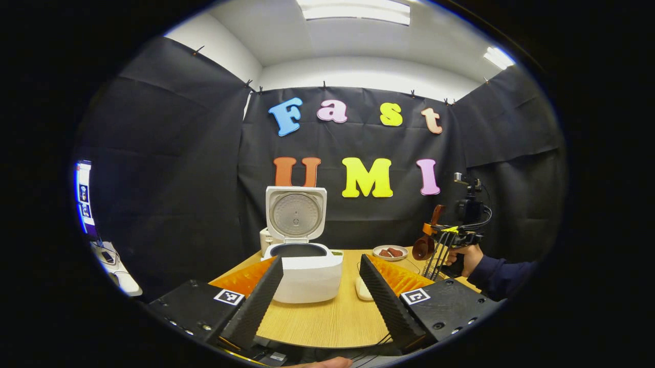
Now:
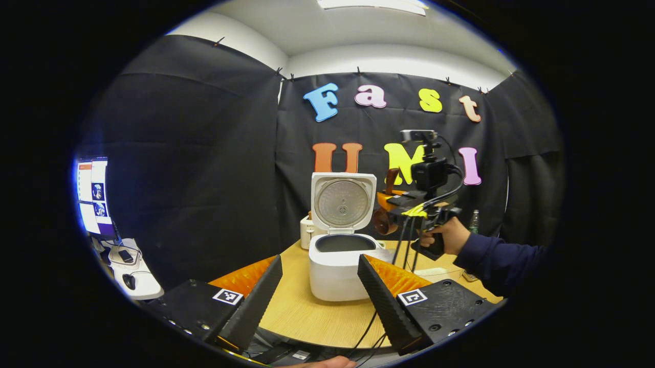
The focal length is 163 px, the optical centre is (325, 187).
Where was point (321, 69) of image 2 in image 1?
[289, 82]
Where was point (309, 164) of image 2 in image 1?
[269, 178]
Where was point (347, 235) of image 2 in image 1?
[301, 244]
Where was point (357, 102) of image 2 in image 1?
[319, 117]
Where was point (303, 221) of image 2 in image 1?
[262, 231]
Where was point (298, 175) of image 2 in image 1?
[259, 187]
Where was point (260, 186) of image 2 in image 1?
[223, 198]
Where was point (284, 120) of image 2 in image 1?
[248, 133]
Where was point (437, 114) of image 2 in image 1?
[396, 128]
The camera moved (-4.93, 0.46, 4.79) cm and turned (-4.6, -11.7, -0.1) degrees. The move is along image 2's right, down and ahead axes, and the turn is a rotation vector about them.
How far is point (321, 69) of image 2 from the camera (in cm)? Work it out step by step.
Same point in image 1: (289, 82)
Lens distortion: too large to triangulate
Depth: about 106.2 cm
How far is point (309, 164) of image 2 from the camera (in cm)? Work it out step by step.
Same point in image 1: (269, 178)
Lens distortion: small
Without the rotation = (269, 178) rotated by (4.6, 11.7, 0.1) degrees = (304, 165)
Shift in x = 304 - 309 = -5 px, too small to triangulate
Depth: about 102.9 cm
